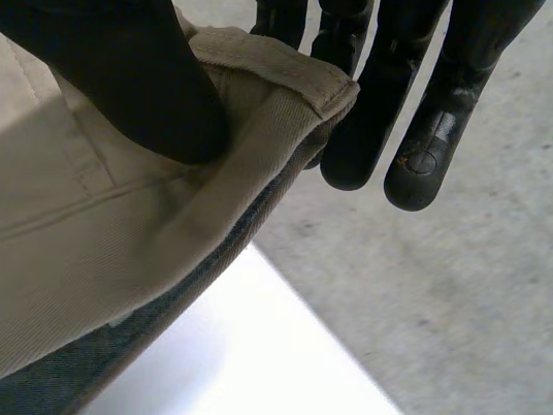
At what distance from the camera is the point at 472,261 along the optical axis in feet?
1.707

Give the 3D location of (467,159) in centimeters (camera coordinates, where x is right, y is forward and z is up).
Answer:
(24.6, 51.3, 6.2)

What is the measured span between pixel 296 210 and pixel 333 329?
17.7 centimetres

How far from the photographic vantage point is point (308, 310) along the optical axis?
0.563 meters

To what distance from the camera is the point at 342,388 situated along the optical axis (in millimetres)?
496

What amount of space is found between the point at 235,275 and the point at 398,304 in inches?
8.92

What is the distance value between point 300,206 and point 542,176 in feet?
1.015

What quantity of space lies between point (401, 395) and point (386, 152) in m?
0.335

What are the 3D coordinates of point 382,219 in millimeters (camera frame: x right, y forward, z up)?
(143, 548, -16)

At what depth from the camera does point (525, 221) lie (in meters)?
0.500

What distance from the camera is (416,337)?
0.547 metres

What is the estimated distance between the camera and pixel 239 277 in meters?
0.504

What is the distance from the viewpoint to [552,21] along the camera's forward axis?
1.559 feet

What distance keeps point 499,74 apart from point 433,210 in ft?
0.615

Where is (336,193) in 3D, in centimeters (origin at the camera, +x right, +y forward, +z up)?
(8.4, 56.2, 1.9)

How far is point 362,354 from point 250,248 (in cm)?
21.6

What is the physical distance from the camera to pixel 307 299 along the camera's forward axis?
58.2 cm

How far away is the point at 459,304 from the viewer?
52.9cm
